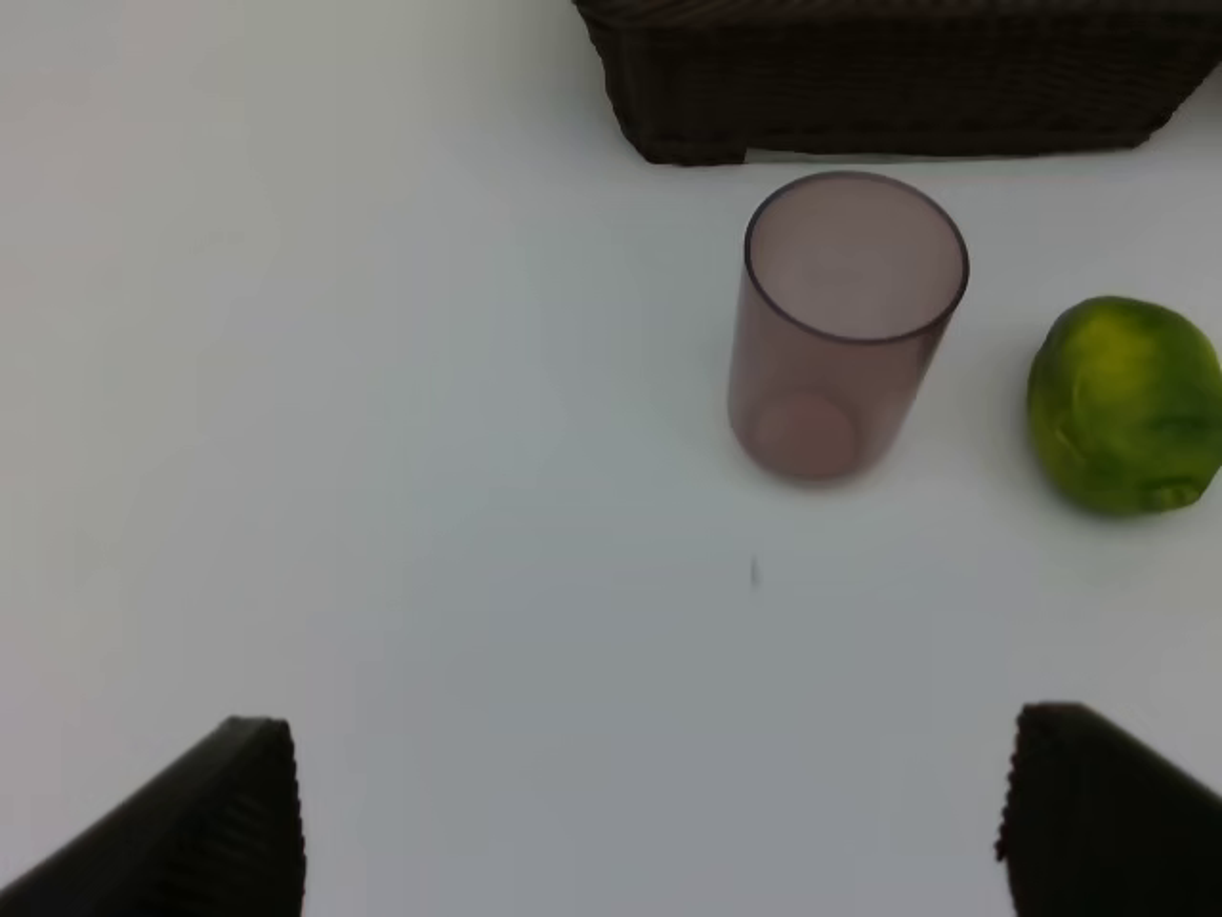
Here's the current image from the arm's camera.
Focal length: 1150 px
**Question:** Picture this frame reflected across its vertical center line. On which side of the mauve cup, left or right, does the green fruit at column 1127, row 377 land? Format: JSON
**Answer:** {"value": "left"}

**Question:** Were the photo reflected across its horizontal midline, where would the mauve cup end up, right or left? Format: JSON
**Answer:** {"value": "right"}

